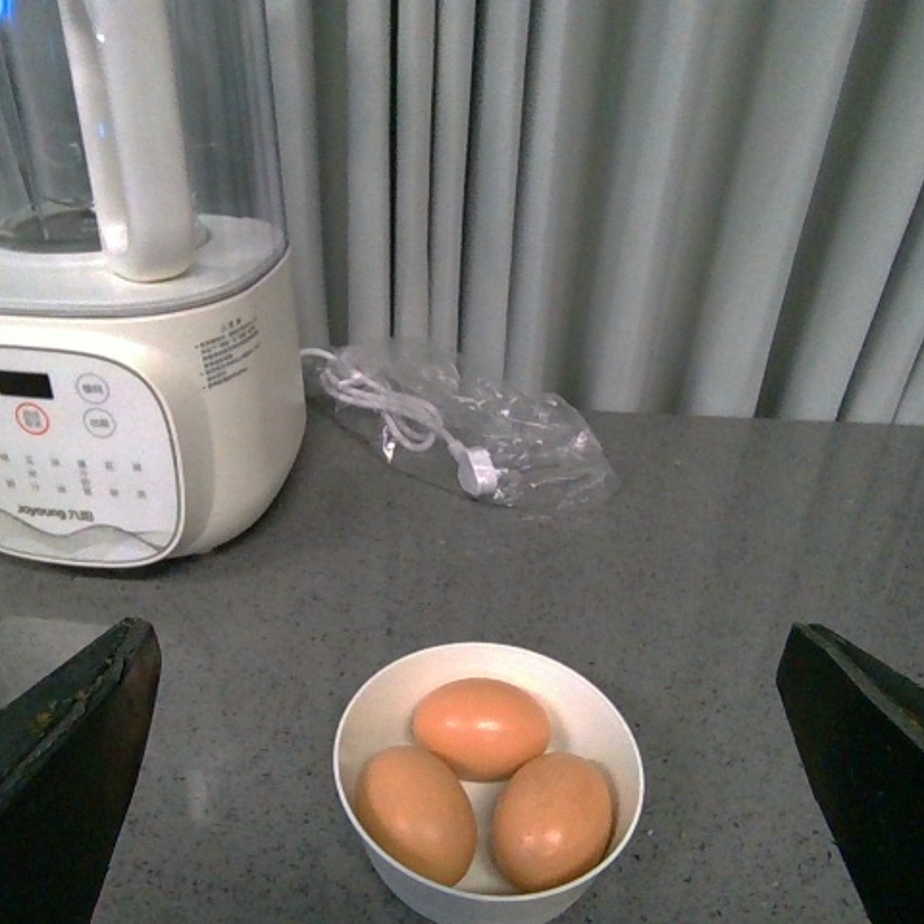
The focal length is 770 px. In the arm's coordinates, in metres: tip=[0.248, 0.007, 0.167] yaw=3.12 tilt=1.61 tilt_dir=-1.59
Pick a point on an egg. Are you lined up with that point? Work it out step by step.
Egg: at (553, 822)
Spot straight below the gripper: below the picture
Gap right in the picture ≈ 0.044 m
Gap up in the picture ≈ 0.108 m
Picture right, in the arm's axes = (cos(yaw), sin(yaw)) = (cos(3.12), sin(3.12)) = (-1.000, 0.022)
Picture up, in the arm's axes = (-sin(yaw), cos(yaw)) = (-0.022, -1.000)
Move = gap right × picture right + gap up × picture up = 0.044 × (-1.000, 0.022) + 0.108 × (-0.022, -1.000) = (-0.046, -0.107) m
Goal = tip + move = (0.248, 0.007) + (-0.046, -0.107) = (0.202, -0.100) m
Length of the move = √((-0.046)² + (-0.107)²) = 0.116 m
Lined up (within 0.02 m)? 0.116 ≥ 0.02, so no
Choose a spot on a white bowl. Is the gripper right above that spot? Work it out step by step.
White bowl: at (591, 730)
Spot straight below the gripper: below the picture
Gap right in the picture ≈ 0.069 m
Gap up in the picture ≈ 0.156 m
Picture right, in the arm's axes = (cos(yaw), sin(yaw)) = (cos(3.12), sin(3.12)) = (-1.000, 0.022)
Picture up, in the arm's axes = (-sin(yaw), cos(yaw)) = (-0.022, -1.000)
Move = gap right × picture right + gap up × picture up = 0.069 × (-1.000, 0.022) + 0.156 × (-0.022, -1.000) = (-0.072, -0.154) m
Goal = tip + move = (0.248, 0.007) + (-0.072, -0.154) = (0.176, -0.147) m
Length of the move = √((-0.072)² + (-0.154)²) = 0.170 m
Lined up (within 0.02 m)? 0.170 ≥ 0.02, so no
